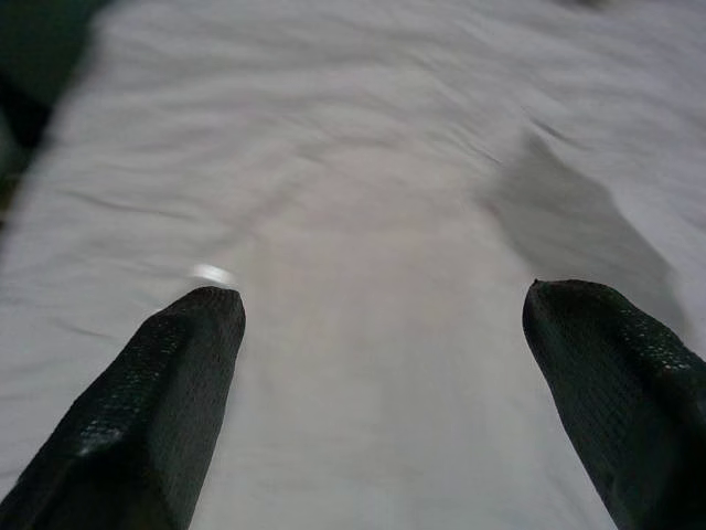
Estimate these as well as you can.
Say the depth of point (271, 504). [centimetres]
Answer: Approximately 25.0 cm
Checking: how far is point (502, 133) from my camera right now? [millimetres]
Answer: Approximately 494 mm
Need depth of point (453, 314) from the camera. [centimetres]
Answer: Approximately 33.6 cm
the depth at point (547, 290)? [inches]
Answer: Approximately 3.7 in
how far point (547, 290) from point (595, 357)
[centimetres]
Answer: Approximately 2.1 cm
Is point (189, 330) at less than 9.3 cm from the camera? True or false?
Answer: True
